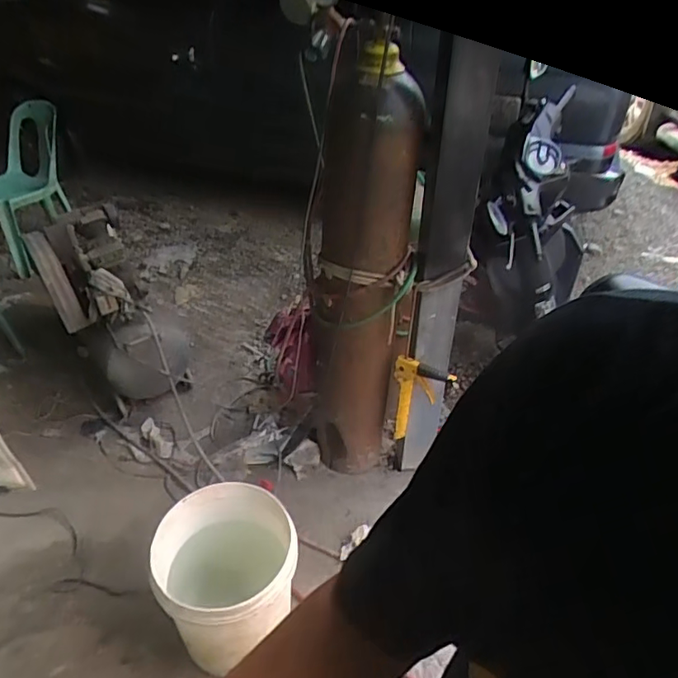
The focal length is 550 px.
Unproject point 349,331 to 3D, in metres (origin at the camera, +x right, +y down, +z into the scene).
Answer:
(0.026, -0.020, 1.405)

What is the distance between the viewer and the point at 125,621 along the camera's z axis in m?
1.435

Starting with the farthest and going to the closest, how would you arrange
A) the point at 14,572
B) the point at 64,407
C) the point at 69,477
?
the point at 64,407, the point at 69,477, the point at 14,572

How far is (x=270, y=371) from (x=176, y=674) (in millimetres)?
1180

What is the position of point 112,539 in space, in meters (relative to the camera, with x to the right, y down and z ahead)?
(-0.666, 0.591, 1.618)

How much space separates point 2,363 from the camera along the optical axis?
93.26 inches

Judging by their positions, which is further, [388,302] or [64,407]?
[64,407]

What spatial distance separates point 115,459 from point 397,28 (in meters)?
1.559

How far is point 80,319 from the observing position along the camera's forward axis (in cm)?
185.3

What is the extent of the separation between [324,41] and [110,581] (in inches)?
57.85

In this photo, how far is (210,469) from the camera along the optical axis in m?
1.817

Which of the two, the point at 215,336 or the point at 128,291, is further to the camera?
the point at 215,336

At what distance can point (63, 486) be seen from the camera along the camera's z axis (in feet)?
5.780

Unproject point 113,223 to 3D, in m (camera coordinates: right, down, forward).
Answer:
(-0.849, -0.436, 2.069)

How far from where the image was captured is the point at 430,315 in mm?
1458

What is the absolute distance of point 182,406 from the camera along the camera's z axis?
2.051 meters

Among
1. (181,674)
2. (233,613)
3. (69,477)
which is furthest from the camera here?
(69,477)

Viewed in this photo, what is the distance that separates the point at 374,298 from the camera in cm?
138.5

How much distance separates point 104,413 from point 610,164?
2.462 meters

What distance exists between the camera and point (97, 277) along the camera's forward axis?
5.716ft

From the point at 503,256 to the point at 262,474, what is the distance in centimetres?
108.9

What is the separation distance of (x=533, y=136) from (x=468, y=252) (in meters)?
0.583

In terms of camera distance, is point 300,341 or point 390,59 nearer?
point 390,59
